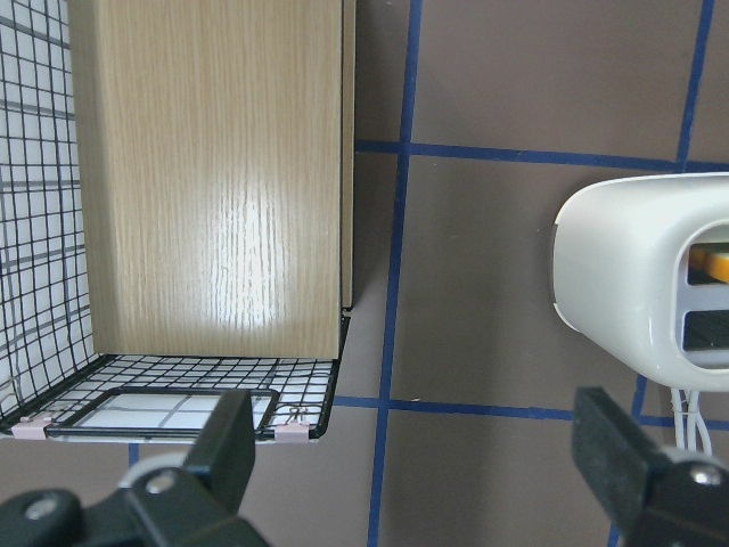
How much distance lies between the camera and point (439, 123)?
1.511 feet

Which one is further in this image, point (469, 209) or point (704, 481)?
point (469, 209)

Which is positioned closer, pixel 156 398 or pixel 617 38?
pixel 156 398

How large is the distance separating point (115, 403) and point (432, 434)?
0.902ft

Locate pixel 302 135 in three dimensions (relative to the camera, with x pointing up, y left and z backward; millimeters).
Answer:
(113, 55, -433)

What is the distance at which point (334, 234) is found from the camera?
44.5 centimetres

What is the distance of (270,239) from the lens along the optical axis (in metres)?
0.43

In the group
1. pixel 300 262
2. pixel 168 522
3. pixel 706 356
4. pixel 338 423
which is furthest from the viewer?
pixel 338 423

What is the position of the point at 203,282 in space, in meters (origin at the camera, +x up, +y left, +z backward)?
(-0.008, 0.134, -0.425)

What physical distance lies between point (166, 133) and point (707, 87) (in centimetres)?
45.7

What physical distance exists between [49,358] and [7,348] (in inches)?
1.57

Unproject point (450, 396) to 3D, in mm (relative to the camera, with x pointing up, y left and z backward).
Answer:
(-115, -75, -491)

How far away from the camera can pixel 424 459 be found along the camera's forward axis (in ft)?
1.64

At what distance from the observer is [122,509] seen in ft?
0.32

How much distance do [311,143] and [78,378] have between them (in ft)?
0.87

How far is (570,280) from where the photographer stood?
43.6cm

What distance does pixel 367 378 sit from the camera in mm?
488

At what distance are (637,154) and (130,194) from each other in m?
0.43

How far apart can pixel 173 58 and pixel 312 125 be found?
0.12 m

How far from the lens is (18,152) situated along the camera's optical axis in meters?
0.38

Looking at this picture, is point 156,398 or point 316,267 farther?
point 316,267

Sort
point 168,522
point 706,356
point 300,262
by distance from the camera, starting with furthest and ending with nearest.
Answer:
point 300,262 → point 706,356 → point 168,522

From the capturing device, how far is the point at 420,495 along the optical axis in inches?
19.77
